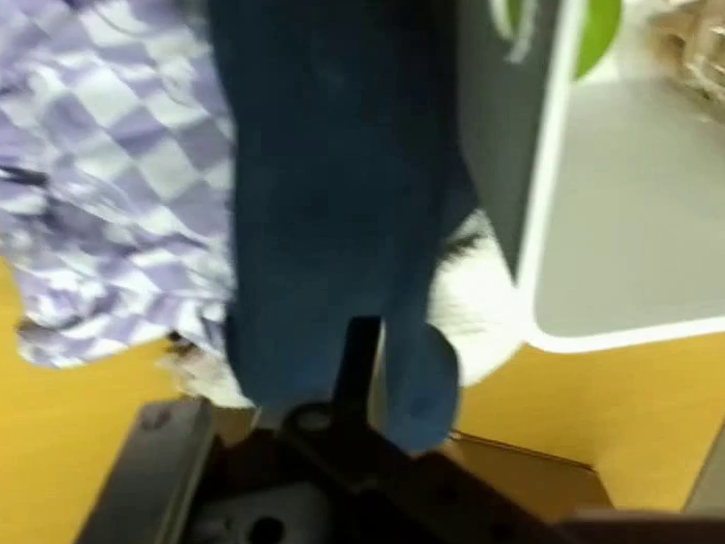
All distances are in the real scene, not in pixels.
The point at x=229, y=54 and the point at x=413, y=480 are 155 millimetres apart.
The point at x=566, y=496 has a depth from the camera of 572 millimetres.
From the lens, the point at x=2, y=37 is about 244 millimetres away.
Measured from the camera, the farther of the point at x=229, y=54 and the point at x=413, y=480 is the point at x=229, y=54.
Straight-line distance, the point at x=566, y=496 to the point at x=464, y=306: 291 millimetres.
